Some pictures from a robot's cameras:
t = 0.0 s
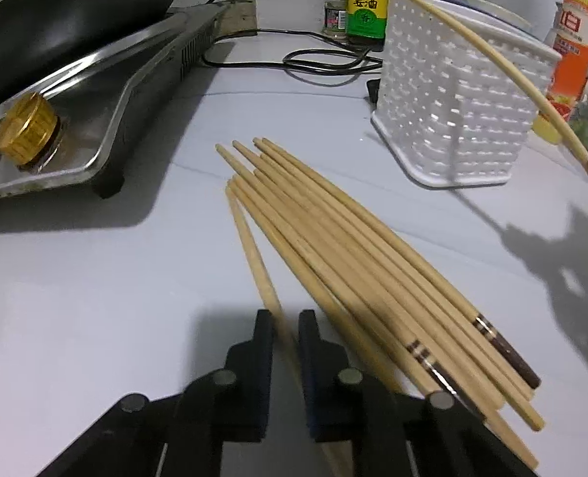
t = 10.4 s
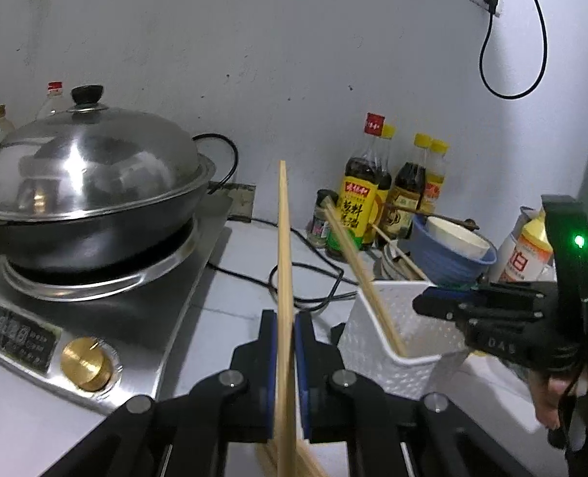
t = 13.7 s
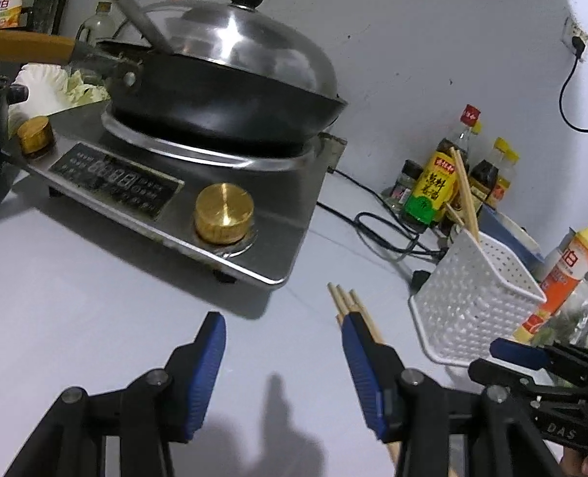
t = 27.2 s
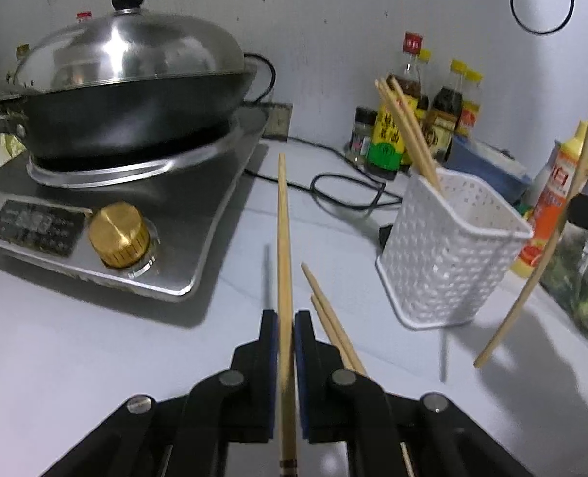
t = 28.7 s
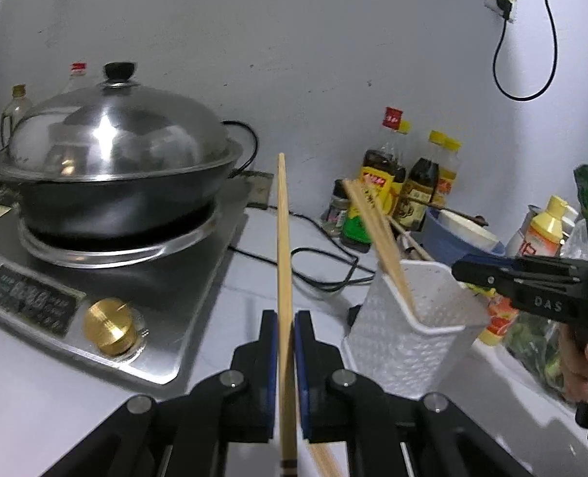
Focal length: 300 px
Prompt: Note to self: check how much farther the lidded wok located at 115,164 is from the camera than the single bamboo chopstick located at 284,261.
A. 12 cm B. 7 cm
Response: B.

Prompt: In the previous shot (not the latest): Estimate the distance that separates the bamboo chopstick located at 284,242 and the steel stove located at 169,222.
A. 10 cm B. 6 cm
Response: A.

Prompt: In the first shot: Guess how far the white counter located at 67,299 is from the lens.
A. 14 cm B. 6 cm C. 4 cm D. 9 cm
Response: A.

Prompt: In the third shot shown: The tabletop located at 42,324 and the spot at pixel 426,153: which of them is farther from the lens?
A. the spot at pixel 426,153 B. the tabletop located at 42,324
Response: A.

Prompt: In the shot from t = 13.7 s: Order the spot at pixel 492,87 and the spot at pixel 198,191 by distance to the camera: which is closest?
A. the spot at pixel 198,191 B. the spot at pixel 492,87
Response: A.

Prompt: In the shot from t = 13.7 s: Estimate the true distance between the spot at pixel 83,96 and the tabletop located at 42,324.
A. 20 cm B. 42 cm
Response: B.

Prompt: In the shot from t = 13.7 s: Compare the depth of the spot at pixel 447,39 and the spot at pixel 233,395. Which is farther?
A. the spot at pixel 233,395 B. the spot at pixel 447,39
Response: B.

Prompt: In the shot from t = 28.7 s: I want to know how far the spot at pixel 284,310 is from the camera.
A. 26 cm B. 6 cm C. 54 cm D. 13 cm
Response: D.

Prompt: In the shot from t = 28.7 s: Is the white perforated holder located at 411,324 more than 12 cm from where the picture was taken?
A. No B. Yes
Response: B.

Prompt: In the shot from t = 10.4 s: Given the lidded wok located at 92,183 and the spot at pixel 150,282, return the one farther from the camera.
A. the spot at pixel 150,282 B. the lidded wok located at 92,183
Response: A.

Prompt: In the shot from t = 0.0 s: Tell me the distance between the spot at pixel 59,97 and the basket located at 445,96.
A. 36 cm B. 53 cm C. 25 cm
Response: C.

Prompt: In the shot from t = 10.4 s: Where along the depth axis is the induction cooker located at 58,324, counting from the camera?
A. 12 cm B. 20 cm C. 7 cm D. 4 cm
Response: B.

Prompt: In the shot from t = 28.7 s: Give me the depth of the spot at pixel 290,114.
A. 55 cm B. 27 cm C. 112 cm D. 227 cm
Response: A.

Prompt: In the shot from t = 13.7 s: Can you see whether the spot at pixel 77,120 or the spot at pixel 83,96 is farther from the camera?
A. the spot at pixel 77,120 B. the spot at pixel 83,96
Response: B.

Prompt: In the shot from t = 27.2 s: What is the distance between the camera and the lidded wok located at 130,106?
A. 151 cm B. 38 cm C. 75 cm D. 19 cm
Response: D.

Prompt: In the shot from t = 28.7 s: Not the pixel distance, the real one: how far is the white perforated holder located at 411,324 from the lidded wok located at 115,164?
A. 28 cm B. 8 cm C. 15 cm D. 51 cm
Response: A.

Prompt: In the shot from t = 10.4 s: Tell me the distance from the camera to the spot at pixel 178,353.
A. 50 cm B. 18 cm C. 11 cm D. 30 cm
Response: D.

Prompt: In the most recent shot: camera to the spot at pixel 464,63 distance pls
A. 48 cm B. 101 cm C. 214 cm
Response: A.

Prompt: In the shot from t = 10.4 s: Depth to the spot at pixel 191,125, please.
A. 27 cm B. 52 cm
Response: B.

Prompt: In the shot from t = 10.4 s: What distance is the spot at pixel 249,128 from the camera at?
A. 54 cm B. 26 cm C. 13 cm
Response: A.

